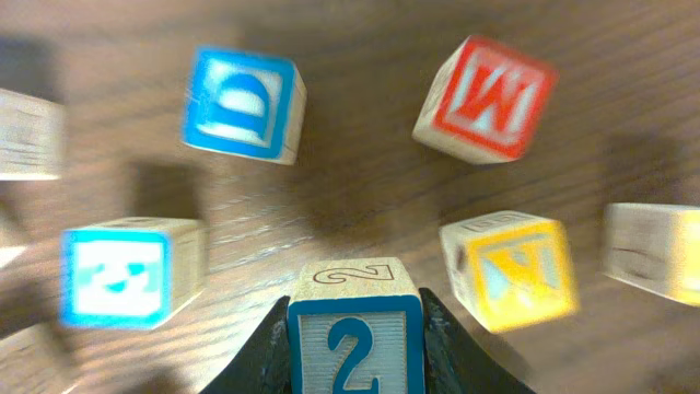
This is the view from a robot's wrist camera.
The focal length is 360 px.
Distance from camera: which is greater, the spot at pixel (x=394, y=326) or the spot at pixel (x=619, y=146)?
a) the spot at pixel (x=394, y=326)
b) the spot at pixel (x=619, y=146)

b) the spot at pixel (x=619, y=146)

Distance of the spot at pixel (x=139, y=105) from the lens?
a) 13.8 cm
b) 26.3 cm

a) 13.8 cm

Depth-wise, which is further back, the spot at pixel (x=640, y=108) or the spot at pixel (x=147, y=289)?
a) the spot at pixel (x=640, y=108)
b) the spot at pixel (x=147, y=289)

a) the spot at pixel (x=640, y=108)

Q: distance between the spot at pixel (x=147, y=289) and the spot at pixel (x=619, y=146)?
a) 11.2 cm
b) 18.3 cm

b) 18.3 cm

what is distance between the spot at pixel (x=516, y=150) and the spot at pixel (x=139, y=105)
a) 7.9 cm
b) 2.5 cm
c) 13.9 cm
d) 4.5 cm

c) 13.9 cm

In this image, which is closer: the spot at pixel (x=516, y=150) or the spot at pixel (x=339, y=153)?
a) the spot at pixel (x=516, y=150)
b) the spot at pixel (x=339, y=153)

a) the spot at pixel (x=516, y=150)

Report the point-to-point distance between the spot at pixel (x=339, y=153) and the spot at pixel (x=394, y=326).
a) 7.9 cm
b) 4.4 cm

a) 7.9 cm

